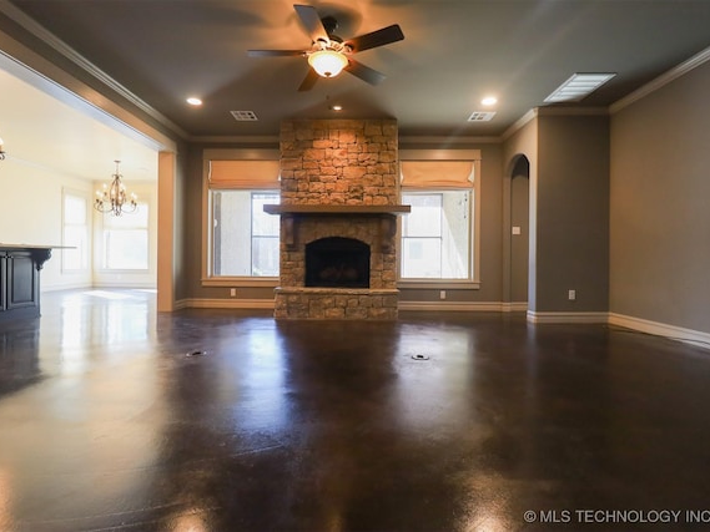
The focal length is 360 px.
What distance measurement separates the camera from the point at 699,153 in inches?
145

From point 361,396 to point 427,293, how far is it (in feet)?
13.7

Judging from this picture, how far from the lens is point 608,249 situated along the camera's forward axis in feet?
16.4

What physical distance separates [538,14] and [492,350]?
296 centimetres

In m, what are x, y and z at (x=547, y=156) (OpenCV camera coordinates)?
(2.68, -1.53, 5.06)

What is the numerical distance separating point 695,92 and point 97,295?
1056cm

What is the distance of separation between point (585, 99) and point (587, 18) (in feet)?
6.31

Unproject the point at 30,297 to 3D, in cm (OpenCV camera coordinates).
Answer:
(-476, 46, 527)

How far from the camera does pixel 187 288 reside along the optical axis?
6433mm

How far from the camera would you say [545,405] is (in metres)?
2.19

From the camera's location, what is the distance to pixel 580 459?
1603 millimetres

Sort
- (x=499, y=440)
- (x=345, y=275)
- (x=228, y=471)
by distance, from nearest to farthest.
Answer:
(x=228, y=471), (x=499, y=440), (x=345, y=275)

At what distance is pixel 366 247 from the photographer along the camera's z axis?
5.79 meters

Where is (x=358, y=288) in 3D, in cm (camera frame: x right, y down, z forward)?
(6, 35, 557)

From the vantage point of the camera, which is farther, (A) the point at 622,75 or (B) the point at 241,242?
(B) the point at 241,242

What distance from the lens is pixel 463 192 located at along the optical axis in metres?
6.41

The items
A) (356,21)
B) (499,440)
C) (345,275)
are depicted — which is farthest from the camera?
(345,275)

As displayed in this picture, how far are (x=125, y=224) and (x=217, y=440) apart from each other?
10.8 metres

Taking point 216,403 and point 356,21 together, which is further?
point 356,21

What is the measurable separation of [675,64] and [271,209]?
4991 mm

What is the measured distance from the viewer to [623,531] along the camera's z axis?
1.19m

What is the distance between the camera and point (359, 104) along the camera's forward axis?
4.95 meters

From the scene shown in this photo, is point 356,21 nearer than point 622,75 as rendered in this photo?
Yes
